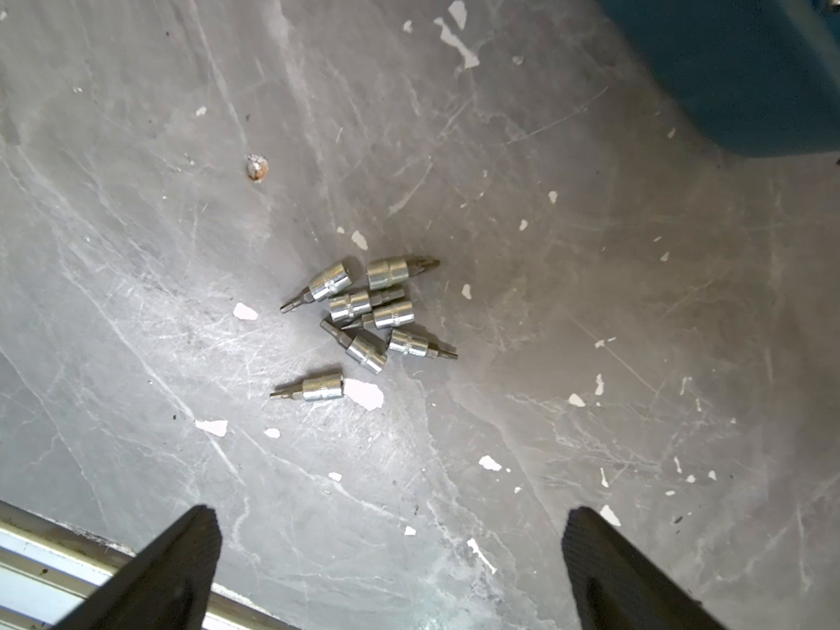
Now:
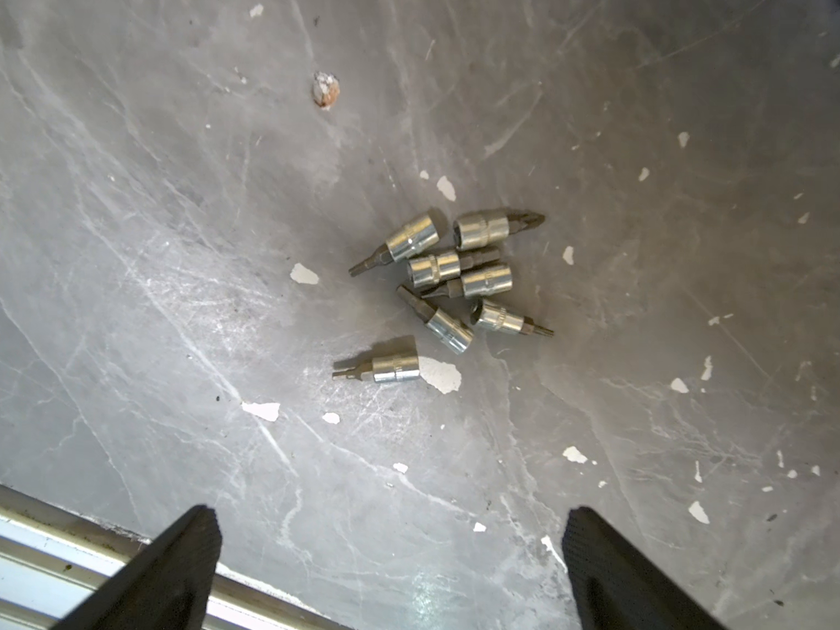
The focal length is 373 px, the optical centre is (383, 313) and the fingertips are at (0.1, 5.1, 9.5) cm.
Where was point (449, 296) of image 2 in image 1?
[363, 327]
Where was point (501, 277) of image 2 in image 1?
[404, 311]
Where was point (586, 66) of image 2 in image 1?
[466, 143]
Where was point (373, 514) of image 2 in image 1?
[313, 519]
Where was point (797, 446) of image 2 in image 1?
[691, 453]
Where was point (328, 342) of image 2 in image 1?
[268, 368]
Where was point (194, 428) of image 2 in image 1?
[154, 443]
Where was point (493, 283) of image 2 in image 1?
[398, 316]
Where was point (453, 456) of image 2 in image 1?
[381, 466]
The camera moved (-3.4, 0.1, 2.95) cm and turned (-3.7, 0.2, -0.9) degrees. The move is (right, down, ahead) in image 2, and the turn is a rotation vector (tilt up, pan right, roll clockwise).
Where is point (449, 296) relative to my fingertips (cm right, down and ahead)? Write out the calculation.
Same point in image 1: (363, 327)
Lens distortion: small
Without the rotation = (363, 327) rotated by (3.7, -0.2, 0.9) degrees = (362, 303)
Parallax in x = 362 - 449 = -87 px
Pixels from centre = 362 - 383 = -21 px
Depth = (focal length * move right - pixels from centre * move ahead) / parallax = (373 * (-3.4) - (-21) * 2.95) / (-87) = (-1268.2 - (-61.95)) / (-87) = -1206.25 / (-87) = 13.9 cm
Right of the camera = (x - centre x) * depth / focal length = (449 - 383) * 13.9 / 373 = 2.5 cm
Down from the camera = (y - centre y) * depth / focal length = (296 - 313) * 13.9 / 373 = -0.6 cm
Offset = (right, down, depth) - fingertips = (2.5, -0.6, 13.9) - (0.1, 5.1, 9.5) = (2.4, -5.7, 4.4) cm
If I closed now, would that point be between the fingertips? no
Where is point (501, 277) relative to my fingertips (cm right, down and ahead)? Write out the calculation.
Same point in image 1: (404, 311)
Lens distortion: small
Without the rotation = (404, 311) rotated by (3.7, -0.2, 0.9) degrees = (403, 287)
Parallax in x = 403 - 501 = -98 px
Pixels from centre = 403 - 383 = 20 px
Depth = (focal length * move right - pixels from centre * move ahead) / parallax = (373 * (-3.4) - 20 * 2.95) / (-98) = (-1268.2 - 59) / (-98) = -1327.2 / (-98) = 13.5 cm
Right of the camera = (x - centre x) * depth / focal length = (501 - 383) * 13.5 / 373 = 4.3 cm
Down from the camera = (y - centre y) * depth / focal length = (277 - 313) * 13.5 / 373 = -1.3 cm
Offset = (right, down, depth) - fingertips = (4.3, -1.3, 13.5) - (0.1, 5.1, 9.5) = (4.2, -6.4, 4.0) cm
If I closed now, would that point be between the fingertips? no
